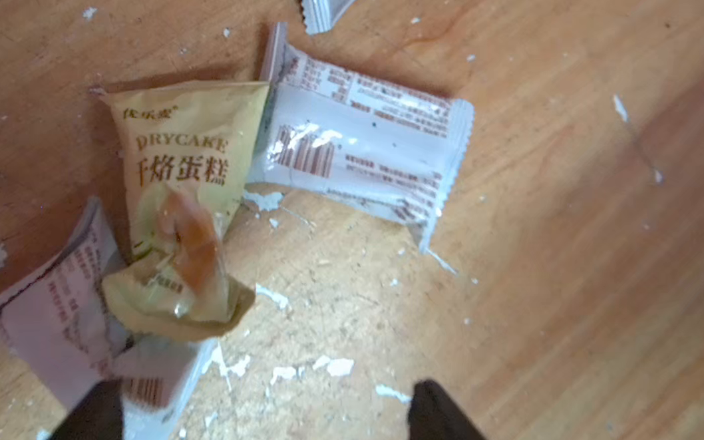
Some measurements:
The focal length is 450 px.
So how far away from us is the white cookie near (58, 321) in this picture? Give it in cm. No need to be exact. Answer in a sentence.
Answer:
It's 13 centimetres away.
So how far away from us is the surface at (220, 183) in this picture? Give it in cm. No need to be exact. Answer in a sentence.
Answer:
It's 13 centimetres away.
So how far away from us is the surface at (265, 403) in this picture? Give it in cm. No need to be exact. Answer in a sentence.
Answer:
It's 17 centimetres away.
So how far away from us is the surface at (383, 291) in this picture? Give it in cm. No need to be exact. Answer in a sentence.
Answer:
It's 18 centimetres away.
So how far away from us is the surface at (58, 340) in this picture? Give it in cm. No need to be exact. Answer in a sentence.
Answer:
It's 13 centimetres away.
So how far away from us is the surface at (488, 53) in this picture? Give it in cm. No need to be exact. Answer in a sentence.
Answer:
It's 19 centimetres away.
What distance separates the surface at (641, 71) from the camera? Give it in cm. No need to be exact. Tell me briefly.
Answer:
Somewhere near 22 centimetres.
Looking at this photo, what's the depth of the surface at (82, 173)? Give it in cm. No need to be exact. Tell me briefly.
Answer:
Looks like 13 centimetres.
